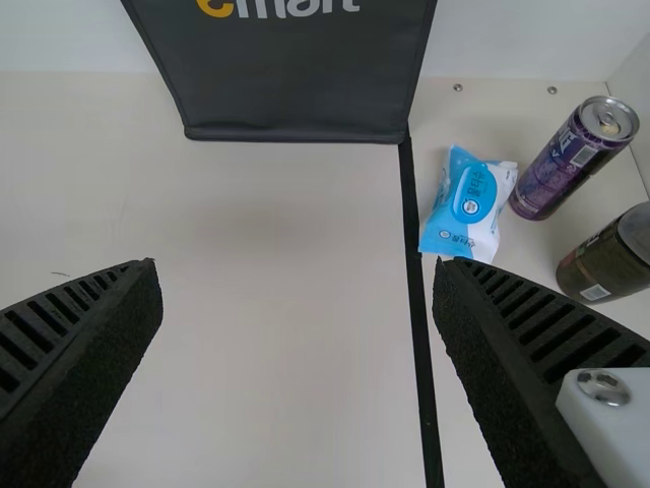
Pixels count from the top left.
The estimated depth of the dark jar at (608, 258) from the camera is 0.379 metres.
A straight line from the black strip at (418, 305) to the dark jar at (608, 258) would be 0.190 metres long.
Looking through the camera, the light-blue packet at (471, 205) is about 0.444 metres away.
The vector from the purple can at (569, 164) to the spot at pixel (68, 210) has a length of 0.583 metres.
